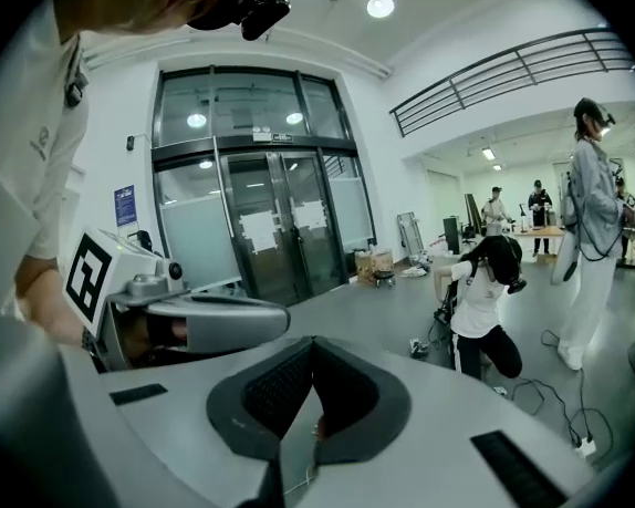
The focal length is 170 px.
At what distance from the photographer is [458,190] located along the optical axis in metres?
5.499

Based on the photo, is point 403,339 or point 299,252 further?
point 299,252

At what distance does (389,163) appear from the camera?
3.258 metres

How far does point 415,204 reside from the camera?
3.693 m

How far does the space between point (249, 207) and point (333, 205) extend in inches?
55.45

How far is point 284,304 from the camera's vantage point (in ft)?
8.458

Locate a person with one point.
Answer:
(480, 309)

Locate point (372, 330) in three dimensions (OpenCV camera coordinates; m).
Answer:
(0.566, 0.783, 1.595)

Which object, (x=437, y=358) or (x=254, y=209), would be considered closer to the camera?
(x=437, y=358)

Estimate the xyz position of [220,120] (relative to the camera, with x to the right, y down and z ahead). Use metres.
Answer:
(-1.511, -2.127, 1.997)

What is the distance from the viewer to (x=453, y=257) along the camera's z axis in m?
3.274

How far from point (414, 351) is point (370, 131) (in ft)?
12.726

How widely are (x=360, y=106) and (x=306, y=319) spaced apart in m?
4.275

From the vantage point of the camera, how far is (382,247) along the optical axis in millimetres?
3039

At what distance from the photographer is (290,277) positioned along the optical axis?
2603 millimetres

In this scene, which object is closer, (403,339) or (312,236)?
(403,339)

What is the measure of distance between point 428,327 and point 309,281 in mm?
1837

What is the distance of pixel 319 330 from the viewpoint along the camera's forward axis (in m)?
1.807
